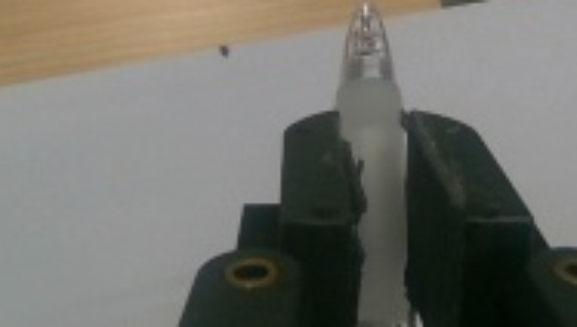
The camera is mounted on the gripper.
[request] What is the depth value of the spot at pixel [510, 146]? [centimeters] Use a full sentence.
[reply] From the lens, the spot at pixel [510, 146] is about 28.6cm away.
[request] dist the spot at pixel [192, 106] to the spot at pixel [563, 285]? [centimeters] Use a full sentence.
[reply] As the crow flies, the spot at pixel [192, 106] to the spot at pixel [563, 285] is 22.2cm.
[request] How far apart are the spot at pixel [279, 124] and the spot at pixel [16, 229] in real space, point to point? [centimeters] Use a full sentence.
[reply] In the real scene, the spot at pixel [279, 124] and the spot at pixel [16, 229] are separated by 10.8cm, point to point.
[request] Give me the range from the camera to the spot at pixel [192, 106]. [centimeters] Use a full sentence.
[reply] From the viewpoint of this photo, the spot at pixel [192, 106] is 27.8cm away.
